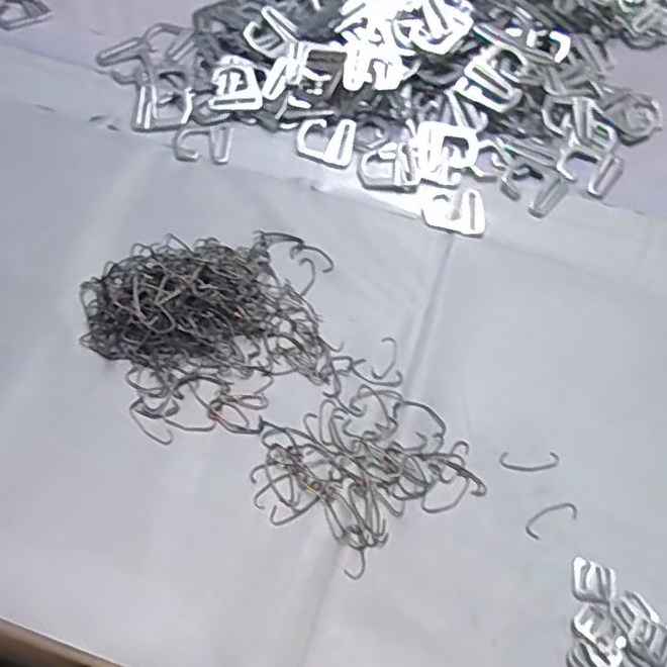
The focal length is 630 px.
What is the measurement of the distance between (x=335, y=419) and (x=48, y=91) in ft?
1.358

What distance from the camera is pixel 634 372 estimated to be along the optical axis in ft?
1.503

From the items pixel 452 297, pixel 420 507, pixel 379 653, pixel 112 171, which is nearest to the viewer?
pixel 379 653

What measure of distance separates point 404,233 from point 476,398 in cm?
15.3

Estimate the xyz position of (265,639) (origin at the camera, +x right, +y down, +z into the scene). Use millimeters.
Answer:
(-41, 183, 374)

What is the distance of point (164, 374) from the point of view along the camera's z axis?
45.2 centimetres

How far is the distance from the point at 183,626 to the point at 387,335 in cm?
23.9

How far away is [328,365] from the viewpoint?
460mm

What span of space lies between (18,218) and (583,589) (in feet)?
1.621

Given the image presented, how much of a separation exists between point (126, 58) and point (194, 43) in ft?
0.217

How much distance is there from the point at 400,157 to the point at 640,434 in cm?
29.6

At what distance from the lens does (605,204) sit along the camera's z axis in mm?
536

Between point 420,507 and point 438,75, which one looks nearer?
point 420,507

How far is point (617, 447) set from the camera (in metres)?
0.434

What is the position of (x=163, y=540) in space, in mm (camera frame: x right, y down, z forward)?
(-109, 133, 403)

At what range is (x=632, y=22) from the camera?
638mm

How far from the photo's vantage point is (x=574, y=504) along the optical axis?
0.416m

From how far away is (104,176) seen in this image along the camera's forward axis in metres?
0.537

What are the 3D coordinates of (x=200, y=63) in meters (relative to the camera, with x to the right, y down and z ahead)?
(-0.127, -0.258, 0.598)

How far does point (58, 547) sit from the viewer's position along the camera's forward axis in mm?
397

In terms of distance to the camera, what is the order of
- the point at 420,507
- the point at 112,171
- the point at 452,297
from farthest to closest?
the point at 112,171 → the point at 452,297 → the point at 420,507

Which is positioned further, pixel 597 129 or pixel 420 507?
pixel 597 129

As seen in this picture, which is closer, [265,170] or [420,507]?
[420,507]
